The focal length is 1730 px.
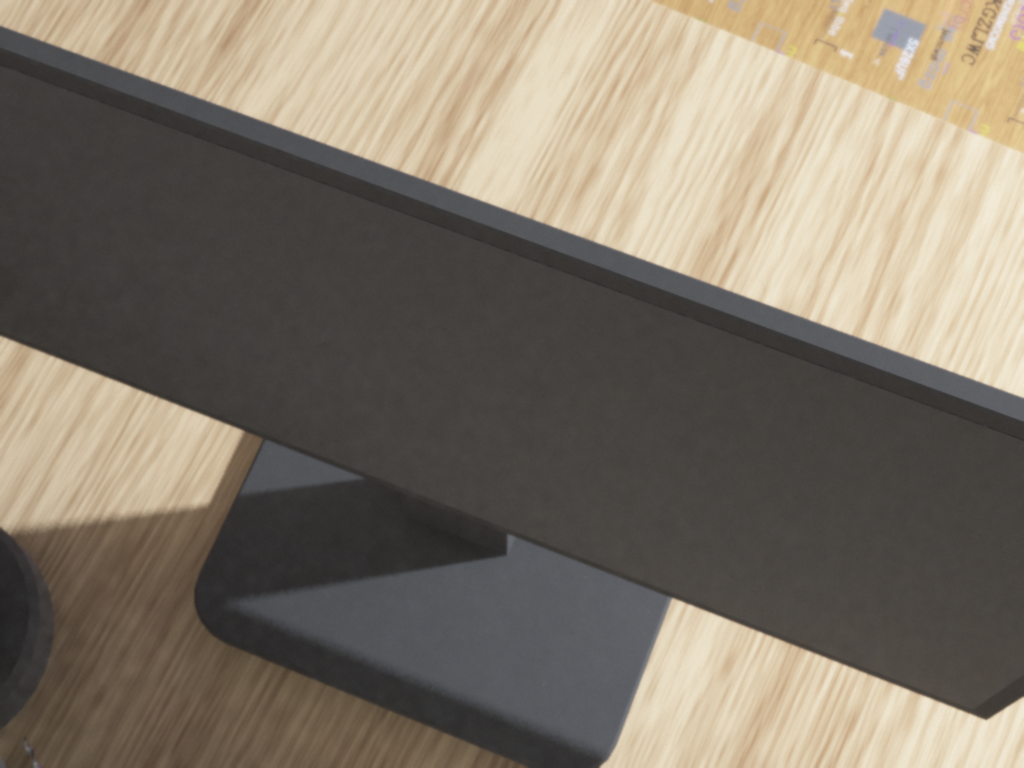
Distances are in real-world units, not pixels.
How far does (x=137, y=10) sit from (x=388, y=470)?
1.194 ft

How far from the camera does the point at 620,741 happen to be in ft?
2.725

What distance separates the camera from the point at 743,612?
738 millimetres

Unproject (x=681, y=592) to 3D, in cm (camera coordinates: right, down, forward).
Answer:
(7.3, 9.0, 74.8)

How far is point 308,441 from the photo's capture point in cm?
76.2

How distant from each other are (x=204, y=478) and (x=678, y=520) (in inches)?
12.23

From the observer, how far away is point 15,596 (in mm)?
820

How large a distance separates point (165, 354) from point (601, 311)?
0.281 meters

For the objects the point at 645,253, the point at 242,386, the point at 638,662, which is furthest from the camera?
the point at 645,253

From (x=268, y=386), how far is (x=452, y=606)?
0.612ft

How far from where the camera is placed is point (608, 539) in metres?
0.717

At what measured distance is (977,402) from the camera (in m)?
0.463

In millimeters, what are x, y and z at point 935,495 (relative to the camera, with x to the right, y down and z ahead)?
(130, 34, 530)

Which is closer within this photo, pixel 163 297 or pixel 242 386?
pixel 163 297

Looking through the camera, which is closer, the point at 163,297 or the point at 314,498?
the point at 163,297

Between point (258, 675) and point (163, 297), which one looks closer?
point (163, 297)

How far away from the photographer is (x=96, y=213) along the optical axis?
0.596 m

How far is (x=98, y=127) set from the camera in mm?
524

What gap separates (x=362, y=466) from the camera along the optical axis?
30.12 inches

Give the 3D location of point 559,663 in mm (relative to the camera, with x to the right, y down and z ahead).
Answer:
(23, 134, 833)

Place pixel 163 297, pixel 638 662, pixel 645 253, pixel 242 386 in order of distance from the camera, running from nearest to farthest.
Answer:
pixel 163 297 → pixel 242 386 → pixel 638 662 → pixel 645 253

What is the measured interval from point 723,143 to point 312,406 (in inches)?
13.19

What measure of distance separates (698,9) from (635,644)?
1.032 metres
